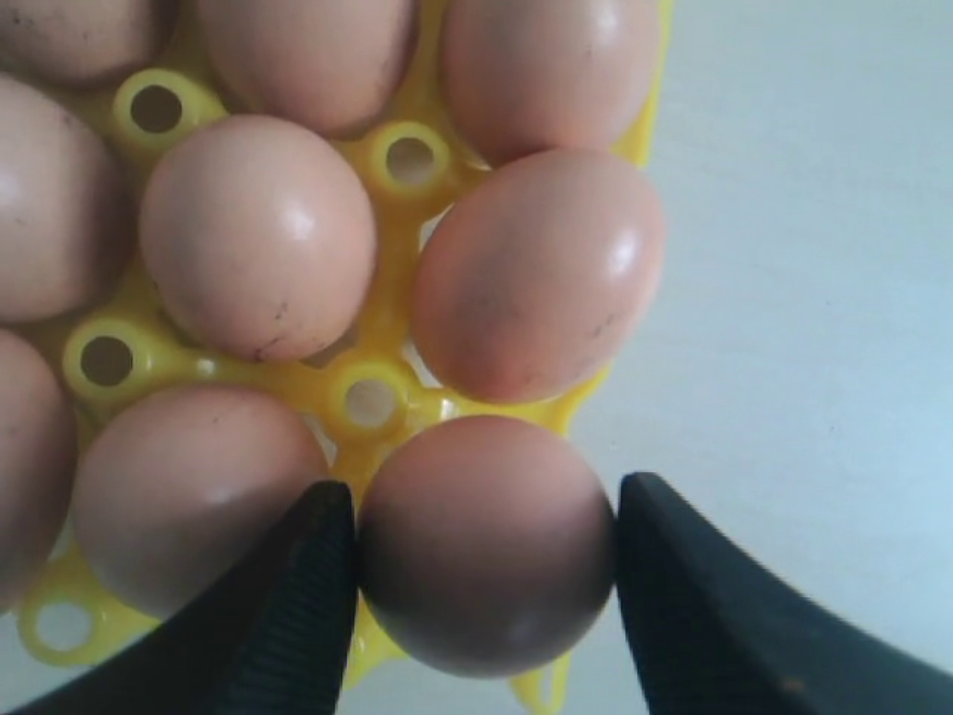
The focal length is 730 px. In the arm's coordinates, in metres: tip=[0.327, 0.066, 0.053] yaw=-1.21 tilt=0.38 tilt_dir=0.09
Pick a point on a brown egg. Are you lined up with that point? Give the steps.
Brown egg: at (541, 268)
Going straight down, the gripper lands at: (483, 535)
Error right in the image ≈ 0.010 m
Error up in the image ≈ 0.044 m
Image right, in the arm's axes = (cos(yaw), sin(yaw)) = (cos(-1.21), sin(-1.21)) = (0.353, -0.936)
Image up, in the arm's axes = (-sin(yaw), cos(yaw)) = (0.936, 0.353)
Move = error right * image right + error up * image up = 0.010 * (0.353, -0.936) + 0.044 * (0.936, 0.353) = (0.045, 0.006) m
Goal = tip + move = (0.327, 0.066) + (0.045, 0.006) = (0.372, 0.072) m
Length of the move = sqrt(0.045^2 + 0.006^2) = 0.045 m
Lined up (within 0.02 m)? 0.045 >= 0.02, so no
